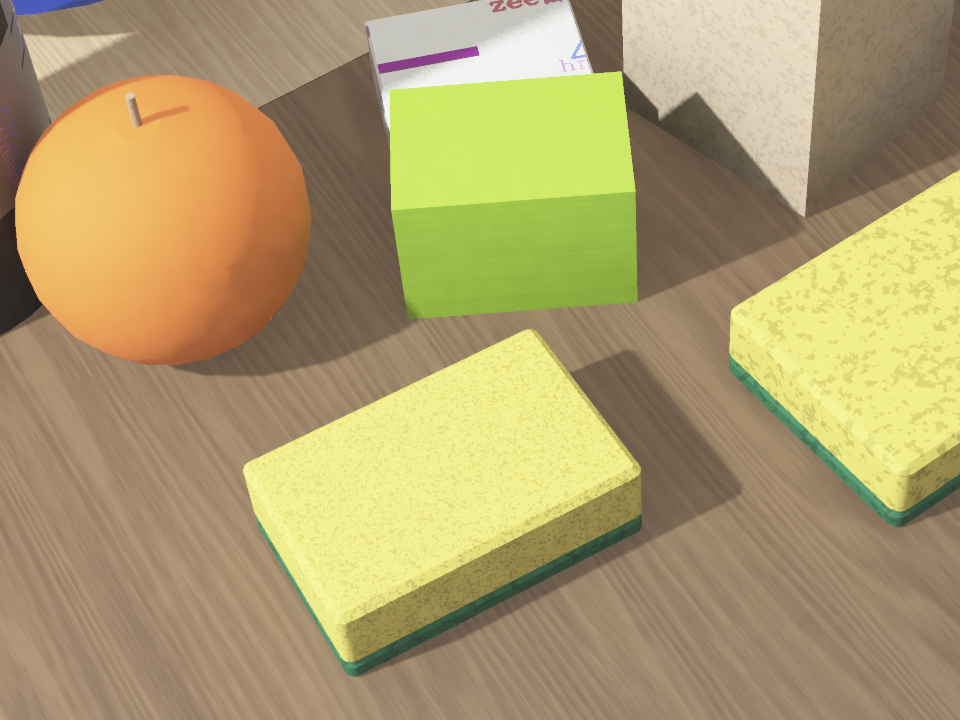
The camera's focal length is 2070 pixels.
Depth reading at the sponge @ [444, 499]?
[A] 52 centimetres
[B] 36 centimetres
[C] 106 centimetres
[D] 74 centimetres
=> [A] 52 centimetres
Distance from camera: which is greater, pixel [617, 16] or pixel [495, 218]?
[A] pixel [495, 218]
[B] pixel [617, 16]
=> [B] pixel [617, 16]
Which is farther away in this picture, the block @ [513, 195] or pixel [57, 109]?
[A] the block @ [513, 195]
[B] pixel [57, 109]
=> [B] pixel [57, 109]
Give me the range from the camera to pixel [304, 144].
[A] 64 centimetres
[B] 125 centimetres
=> [A] 64 centimetres
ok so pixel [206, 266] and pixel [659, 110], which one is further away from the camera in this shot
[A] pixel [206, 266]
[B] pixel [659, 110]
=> [B] pixel [659, 110]
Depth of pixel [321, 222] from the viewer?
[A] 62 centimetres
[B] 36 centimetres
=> [A] 62 centimetres
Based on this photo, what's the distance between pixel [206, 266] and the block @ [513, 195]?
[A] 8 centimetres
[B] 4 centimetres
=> [A] 8 centimetres
